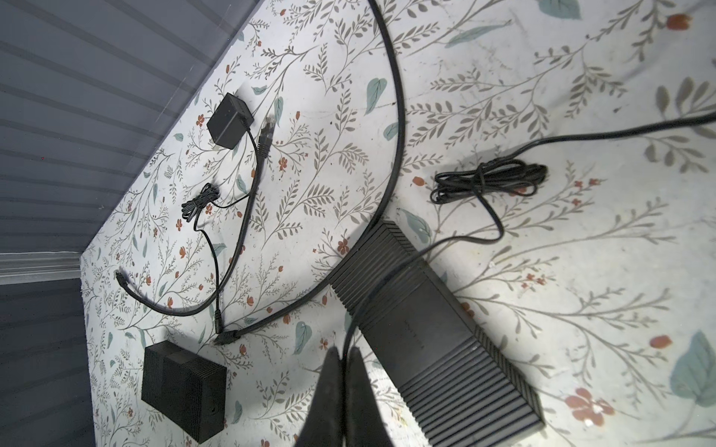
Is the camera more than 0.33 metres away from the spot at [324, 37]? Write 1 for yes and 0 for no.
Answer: 0
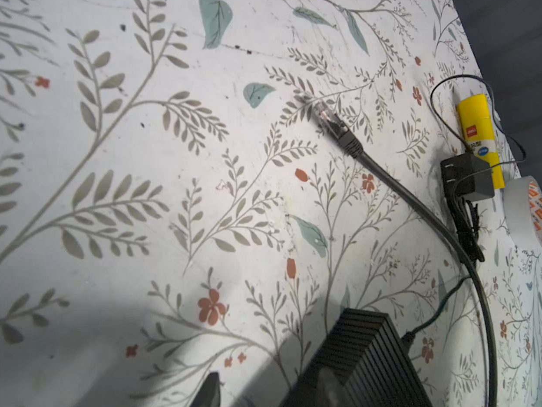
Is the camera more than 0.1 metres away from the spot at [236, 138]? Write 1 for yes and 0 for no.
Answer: 1
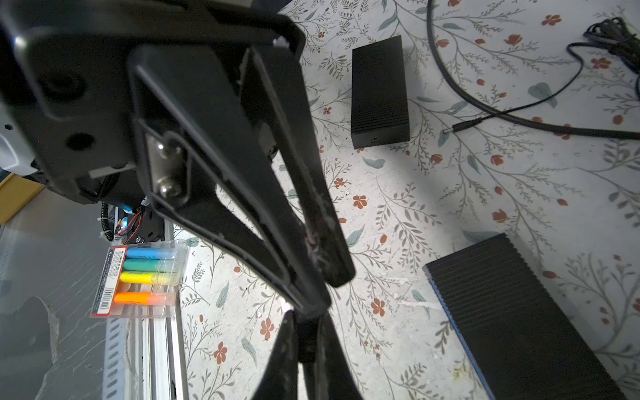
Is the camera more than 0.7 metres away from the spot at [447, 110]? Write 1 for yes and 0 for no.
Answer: 0
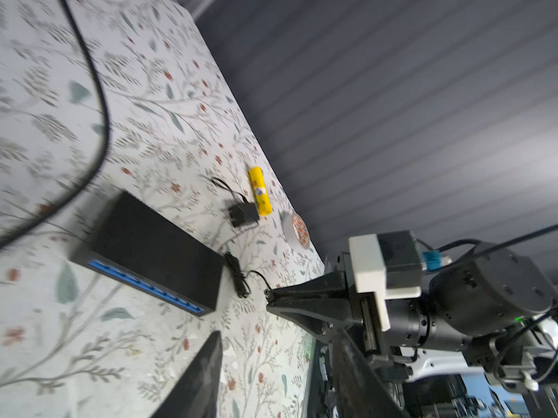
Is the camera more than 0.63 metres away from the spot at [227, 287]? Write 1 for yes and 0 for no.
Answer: 0
